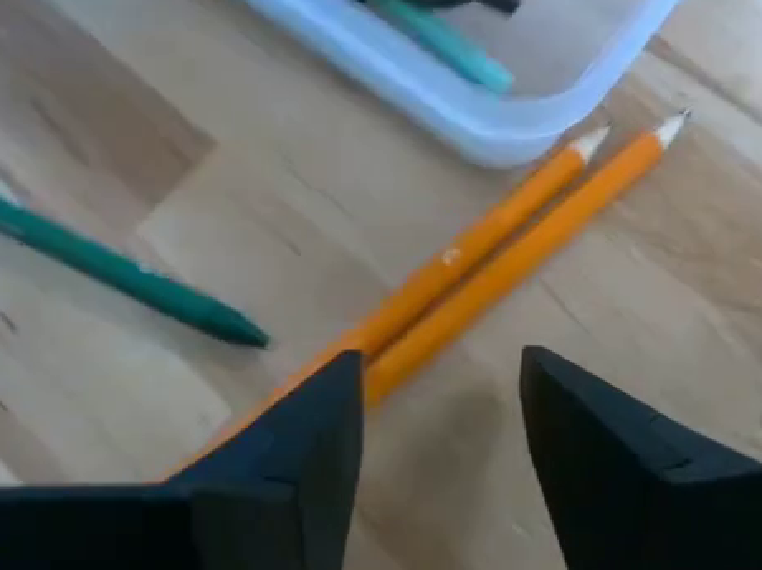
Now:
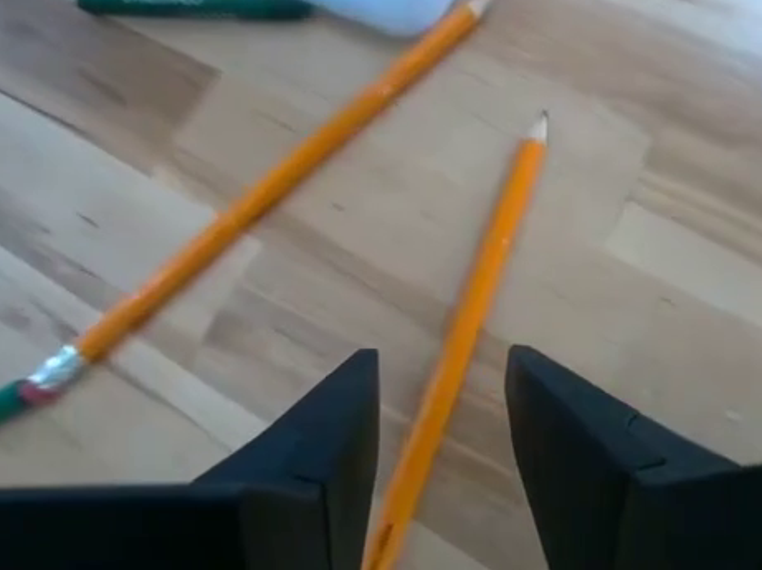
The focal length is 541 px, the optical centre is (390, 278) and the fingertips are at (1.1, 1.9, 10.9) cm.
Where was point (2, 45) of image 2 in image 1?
out of view
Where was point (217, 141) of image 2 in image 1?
[197, 244]
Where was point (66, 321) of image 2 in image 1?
out of view
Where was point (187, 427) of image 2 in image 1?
out of view
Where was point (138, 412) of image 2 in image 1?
out of view
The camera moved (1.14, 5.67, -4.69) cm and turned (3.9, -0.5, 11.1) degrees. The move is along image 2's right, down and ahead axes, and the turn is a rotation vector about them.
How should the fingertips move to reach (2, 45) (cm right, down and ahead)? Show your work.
In image 1: out of view, so can't triangulate
Depth by eye ~ 20.4 cm
Right of the camera ~ -14.9 cm
Down from the camera ~ -8.9 cm
From the fingertips = (right, down, depth) - fingertips = (-14.9, -8.9, 20.4) - (1.1, 1.9, 10.9) = (-16.0, -10.8, 9.5) cm
Between the fingers? no
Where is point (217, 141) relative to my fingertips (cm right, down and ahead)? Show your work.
In image 1: (197, 244)
Lens distortion: small
Corrected for the turn = (197, 244) rotated by (-3.9, 0.5, -11.1) degrees = (203, 318)
Disparity in y = 318 - 141 = 177 px
Pixels from centre = 318 - 278 = 40 px
Depth = (focal length * move down - pixels from centre * move ahead) / disparity = (541 * 5.67 - 40 * (-4.69)) / 177 = (3067.47 - (-187.6)) / 177 = 3255.07 / 177 = 18.4 cm
Right of the camera = (x - centre x) * depth / focal length = (217 - 390) * 18.4 / 541 = -5.9 cm
Down from the camera = (y - centre y) * depth / focal length = (141 - 278) * 18.4 / 541 = -4.7 cm
From the fingertips = (right, down, depth) - fingertips = (-5.9, -4.7, 18.4) - (1.1, 1.9, 10.9) = (-7.0, -6.6, 7.5) cm
Between the fingers? no
